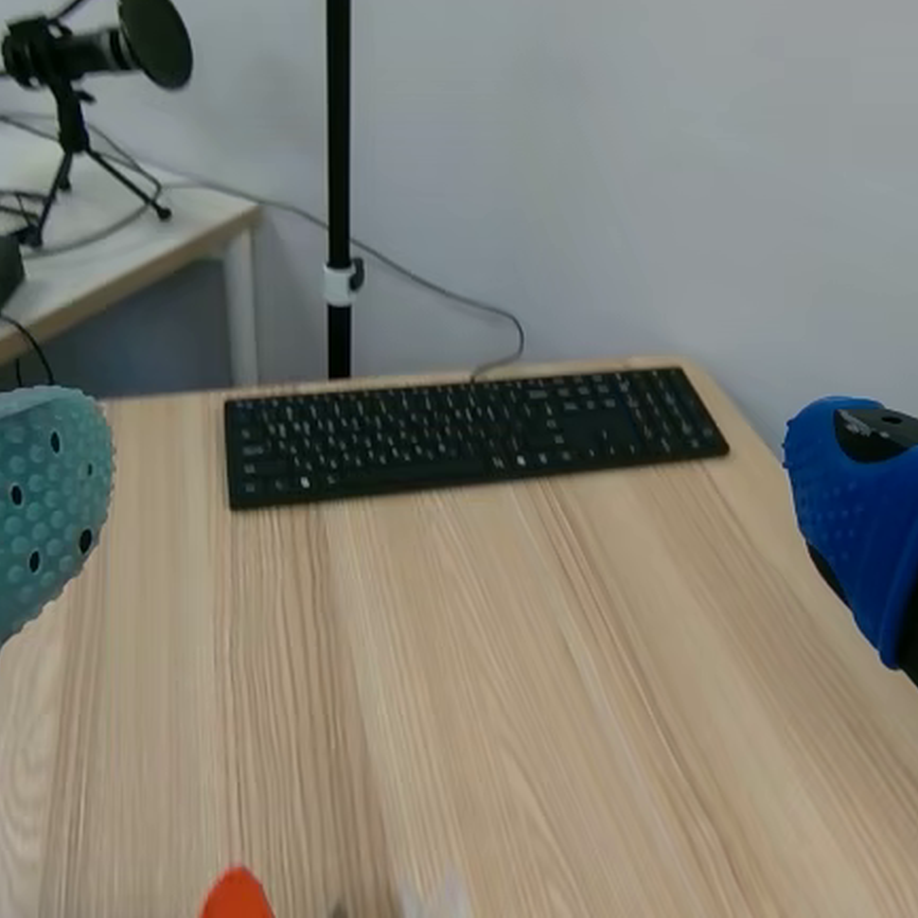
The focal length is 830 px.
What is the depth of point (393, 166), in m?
0.87
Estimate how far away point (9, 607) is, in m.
0.09
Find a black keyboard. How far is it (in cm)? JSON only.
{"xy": [473, 433], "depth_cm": 68.3}
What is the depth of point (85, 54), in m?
0.76
